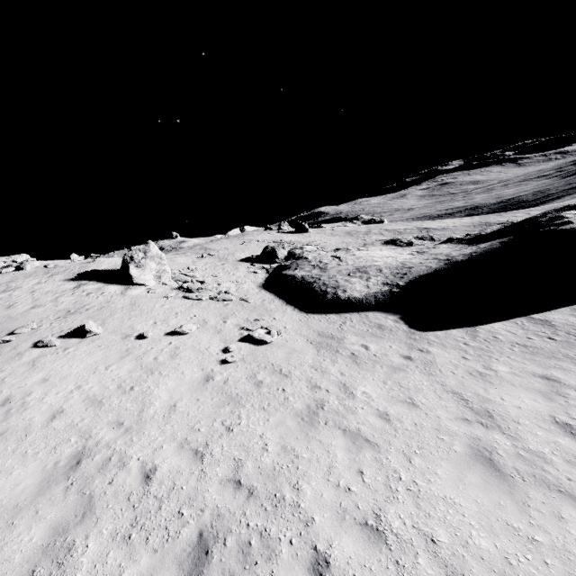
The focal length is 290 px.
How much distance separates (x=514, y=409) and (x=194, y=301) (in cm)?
1674

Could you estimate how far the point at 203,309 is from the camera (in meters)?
17.7

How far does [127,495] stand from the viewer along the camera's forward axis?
5945 mm

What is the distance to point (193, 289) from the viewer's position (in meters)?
20.4

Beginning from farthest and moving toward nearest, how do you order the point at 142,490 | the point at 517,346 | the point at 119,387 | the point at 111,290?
1. the point at 111,290
2. the point at 517,346
3. the point at 119,387
4. the point at 142,490

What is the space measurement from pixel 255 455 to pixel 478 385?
7217mm

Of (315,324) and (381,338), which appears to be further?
(315,324)

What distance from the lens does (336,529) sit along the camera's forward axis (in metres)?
4.96

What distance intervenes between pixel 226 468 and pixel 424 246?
99.2 feet

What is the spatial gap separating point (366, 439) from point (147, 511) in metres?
4.92

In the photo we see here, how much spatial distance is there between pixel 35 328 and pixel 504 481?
1862 cm

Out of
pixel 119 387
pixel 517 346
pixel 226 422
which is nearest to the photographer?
pixel 226 422

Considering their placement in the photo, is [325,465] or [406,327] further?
[406,327]

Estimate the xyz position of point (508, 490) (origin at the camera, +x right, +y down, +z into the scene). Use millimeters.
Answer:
(4175, 3834, 5465)

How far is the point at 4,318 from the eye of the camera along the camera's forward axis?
1523 centimetres

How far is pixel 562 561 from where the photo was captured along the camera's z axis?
14.0 feet

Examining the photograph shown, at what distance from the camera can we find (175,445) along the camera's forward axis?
23.8ft

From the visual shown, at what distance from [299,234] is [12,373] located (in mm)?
53970

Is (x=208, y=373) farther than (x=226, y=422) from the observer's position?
Yes

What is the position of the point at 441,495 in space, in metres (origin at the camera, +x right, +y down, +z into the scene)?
(2.90, 3.93, 5.45)

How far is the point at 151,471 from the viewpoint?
21.4 feet

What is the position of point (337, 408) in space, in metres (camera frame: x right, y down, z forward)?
(1.46, 3.50, 8.39)

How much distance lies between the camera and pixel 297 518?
5.21 metres
